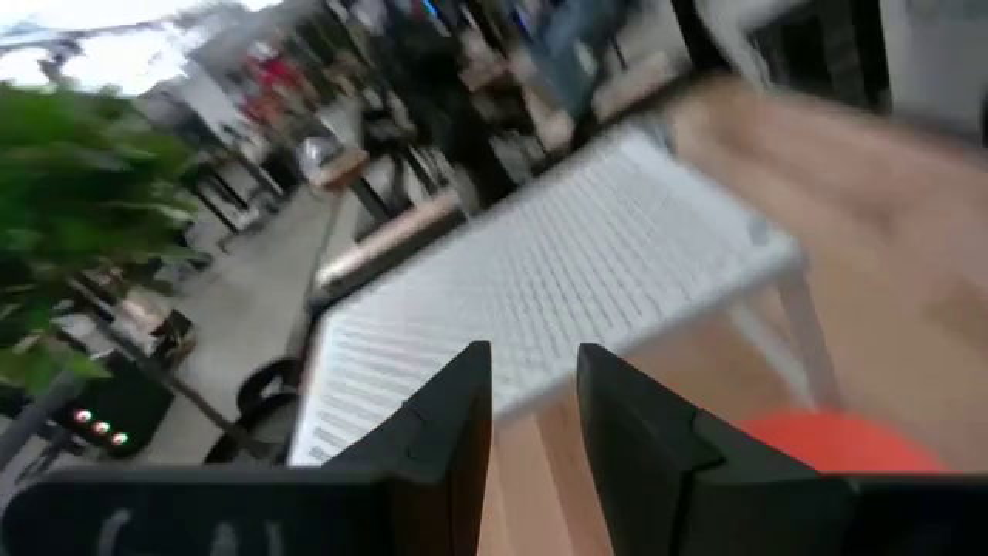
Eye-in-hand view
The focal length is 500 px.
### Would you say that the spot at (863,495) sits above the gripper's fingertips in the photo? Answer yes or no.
No

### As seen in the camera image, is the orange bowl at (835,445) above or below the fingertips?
Below

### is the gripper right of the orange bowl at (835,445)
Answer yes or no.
No

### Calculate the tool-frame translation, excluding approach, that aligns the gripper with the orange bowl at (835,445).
170 mm to the right; 117 mm down

